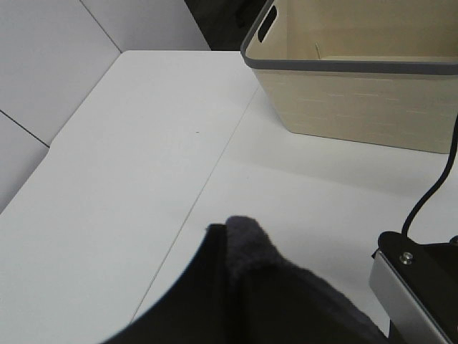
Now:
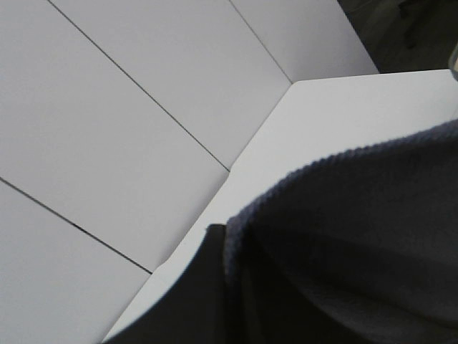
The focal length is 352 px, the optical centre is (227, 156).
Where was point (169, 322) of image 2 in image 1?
on the gripper
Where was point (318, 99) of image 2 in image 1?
[146, 72]
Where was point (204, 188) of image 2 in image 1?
[17, 169]
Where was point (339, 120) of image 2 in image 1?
[164, 94]
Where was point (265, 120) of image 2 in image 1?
[91, 91]
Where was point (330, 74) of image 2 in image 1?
[162, 46]
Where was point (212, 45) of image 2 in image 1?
[17, 1]
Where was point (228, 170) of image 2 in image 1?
[48, 146]
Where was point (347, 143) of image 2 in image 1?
[170, 118]
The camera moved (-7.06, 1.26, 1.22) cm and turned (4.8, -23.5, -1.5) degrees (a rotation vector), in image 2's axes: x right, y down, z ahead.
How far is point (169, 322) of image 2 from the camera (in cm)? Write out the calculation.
Same point in image 1: it moves with the camera, so can't triangulate
Depth ≈ 6.5 cm
